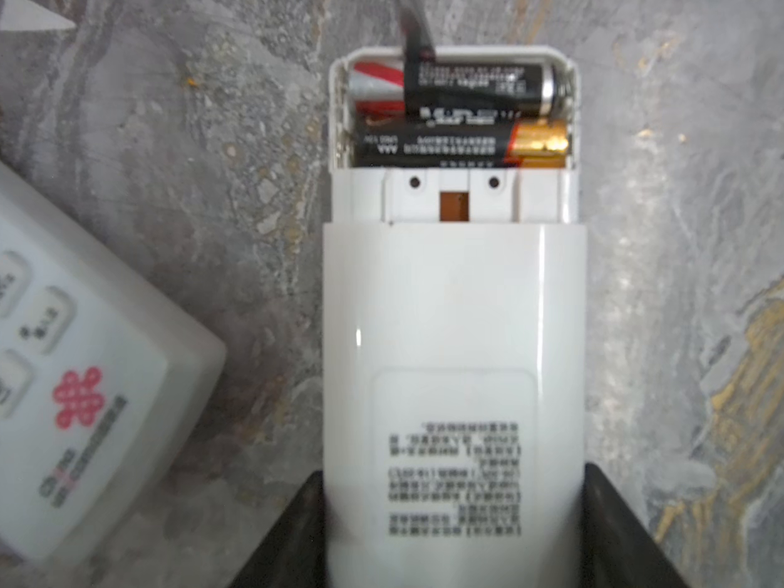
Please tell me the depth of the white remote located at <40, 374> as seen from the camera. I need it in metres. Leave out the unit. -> 0.077
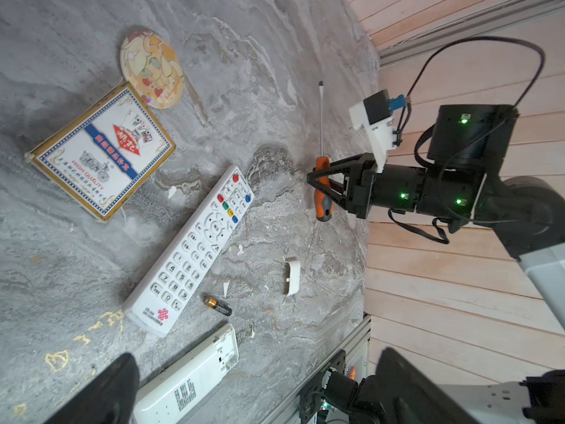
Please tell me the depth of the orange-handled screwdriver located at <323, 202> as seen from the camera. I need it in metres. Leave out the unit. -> 0.423
